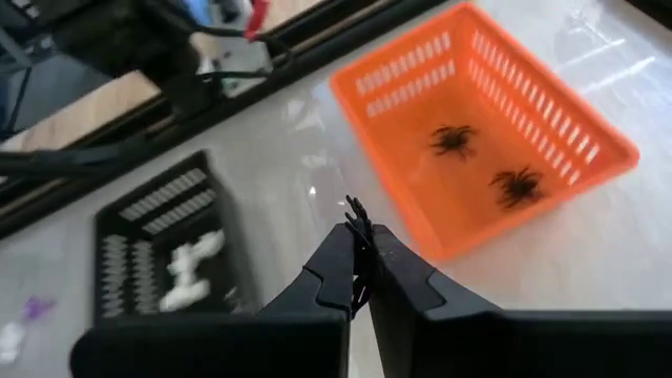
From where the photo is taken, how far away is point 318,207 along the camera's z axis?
0.886ft

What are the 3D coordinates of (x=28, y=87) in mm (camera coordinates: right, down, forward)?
(-2076, -689, 2312)

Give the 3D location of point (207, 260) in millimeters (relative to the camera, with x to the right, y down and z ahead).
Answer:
(-101, 58, 275)

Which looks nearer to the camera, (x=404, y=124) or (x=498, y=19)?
(x=404, y=124)

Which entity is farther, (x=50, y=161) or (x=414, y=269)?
(x=50, y=161)

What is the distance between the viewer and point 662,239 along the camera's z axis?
0.19 metres

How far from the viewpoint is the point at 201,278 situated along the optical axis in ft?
0.88

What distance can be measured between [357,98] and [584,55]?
0.557ft

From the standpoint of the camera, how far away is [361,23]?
12.68 inches

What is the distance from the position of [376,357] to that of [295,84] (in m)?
0.26

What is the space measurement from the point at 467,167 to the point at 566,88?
0.07m

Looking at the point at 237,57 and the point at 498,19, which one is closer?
the point at 498,19

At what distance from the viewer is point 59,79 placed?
219.2 cm

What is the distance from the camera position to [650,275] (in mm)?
181

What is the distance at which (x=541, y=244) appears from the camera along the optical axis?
20.6cm

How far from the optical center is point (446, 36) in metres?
0.25

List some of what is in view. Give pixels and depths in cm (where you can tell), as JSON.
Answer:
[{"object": "black spider", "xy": [357, 218]}, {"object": "orange tray", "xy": [494, 147], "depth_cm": 23.6}]

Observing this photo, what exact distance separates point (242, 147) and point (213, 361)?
1.008 feet
